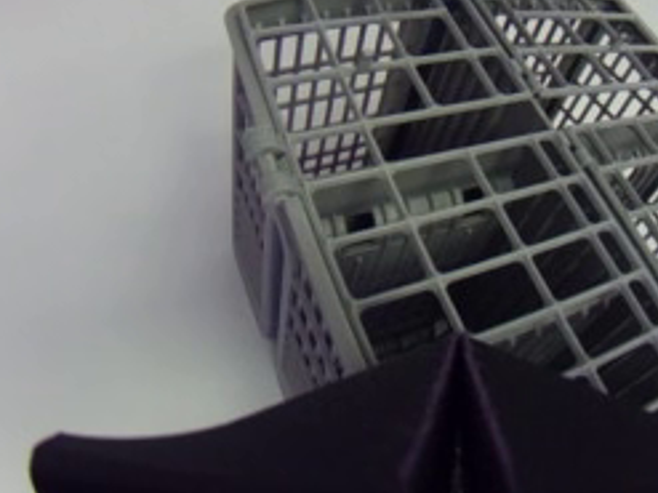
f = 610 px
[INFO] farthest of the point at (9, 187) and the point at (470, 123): the point at (9, 187)
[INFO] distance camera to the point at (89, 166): 0.267 metres
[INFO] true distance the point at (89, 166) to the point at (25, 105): 0.058 metres
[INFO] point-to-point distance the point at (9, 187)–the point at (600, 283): 0.250 metres
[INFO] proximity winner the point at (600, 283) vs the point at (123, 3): the point at (600, 283)
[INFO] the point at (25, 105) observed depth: 0.280 metres
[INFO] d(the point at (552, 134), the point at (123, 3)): 0.289 metres
